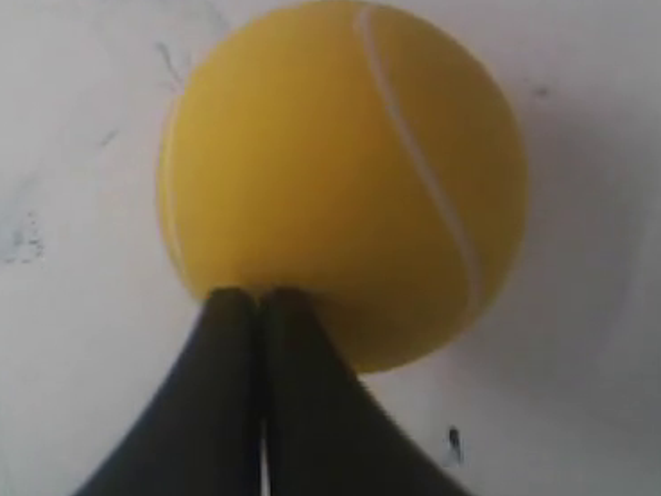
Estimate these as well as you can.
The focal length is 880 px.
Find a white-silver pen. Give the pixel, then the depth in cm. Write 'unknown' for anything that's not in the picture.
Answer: unknown
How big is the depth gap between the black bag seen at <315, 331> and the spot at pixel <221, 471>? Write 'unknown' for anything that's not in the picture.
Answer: unknown
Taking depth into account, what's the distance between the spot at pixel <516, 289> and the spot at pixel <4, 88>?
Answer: 11.1 centimeters.
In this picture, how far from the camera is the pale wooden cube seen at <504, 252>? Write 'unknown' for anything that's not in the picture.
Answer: unknown
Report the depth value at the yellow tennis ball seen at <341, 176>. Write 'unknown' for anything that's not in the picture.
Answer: 11.5 centimeters.
